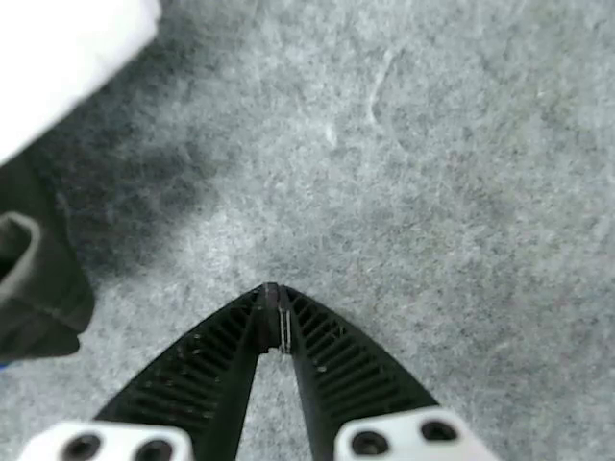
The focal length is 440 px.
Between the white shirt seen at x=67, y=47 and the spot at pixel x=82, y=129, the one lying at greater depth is the spot at pixel x=82, y=129.
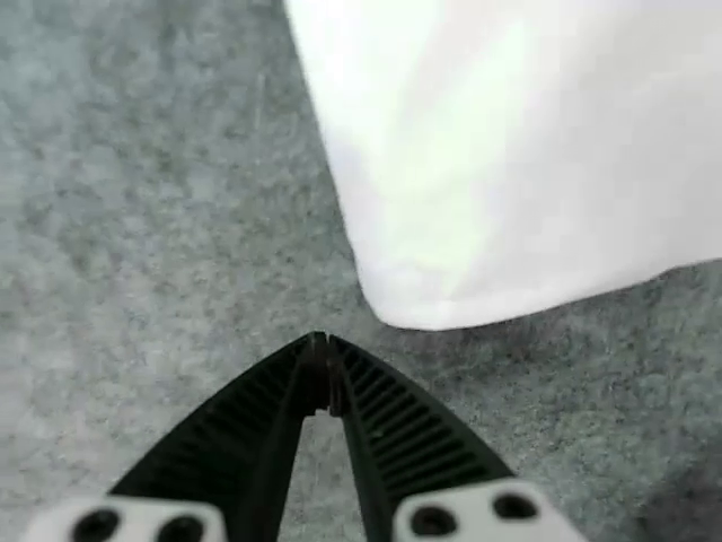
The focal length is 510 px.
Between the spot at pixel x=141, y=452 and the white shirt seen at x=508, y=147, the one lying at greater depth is the spot at pixel x=141, y=452.
